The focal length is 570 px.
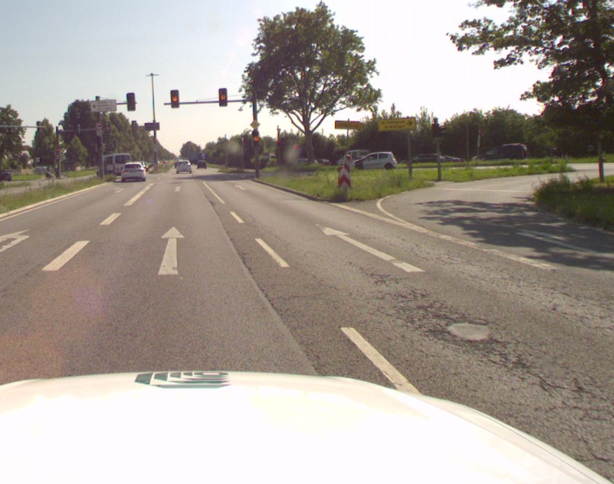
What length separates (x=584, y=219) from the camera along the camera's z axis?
49.9 ft

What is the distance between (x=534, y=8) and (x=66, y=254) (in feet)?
68.9

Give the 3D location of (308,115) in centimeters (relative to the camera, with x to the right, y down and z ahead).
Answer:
(-17, -1244, 5704)

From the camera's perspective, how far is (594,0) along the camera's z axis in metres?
22.3

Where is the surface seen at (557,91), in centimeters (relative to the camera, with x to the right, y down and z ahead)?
(798, -506, 2082)

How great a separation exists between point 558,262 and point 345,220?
6200 mm

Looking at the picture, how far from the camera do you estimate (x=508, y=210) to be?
57.4 feet

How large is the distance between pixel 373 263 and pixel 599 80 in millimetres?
19050

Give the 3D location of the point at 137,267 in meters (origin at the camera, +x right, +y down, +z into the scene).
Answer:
(-2.50, 0.40, 8.12)

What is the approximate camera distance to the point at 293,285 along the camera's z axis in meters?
7.24

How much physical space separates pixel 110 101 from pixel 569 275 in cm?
3845

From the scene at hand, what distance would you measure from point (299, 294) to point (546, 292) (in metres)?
2.77

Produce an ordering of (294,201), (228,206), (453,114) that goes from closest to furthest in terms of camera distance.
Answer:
(228,206) → (294,201) → (453,114)

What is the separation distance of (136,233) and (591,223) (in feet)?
33.6

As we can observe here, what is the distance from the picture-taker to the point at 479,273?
8.28m

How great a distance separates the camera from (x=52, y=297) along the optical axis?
20.3 feet

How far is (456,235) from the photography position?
12177 millimetres

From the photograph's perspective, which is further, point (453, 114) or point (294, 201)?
point (453, 114)

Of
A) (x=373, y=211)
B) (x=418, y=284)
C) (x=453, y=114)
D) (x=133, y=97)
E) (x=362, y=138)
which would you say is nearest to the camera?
(x=418, y=284)

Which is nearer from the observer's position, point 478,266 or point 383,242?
point 478,266

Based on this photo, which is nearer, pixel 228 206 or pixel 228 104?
pixel 228 206

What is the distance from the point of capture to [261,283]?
7.29 metres

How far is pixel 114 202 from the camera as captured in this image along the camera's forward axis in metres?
20.9
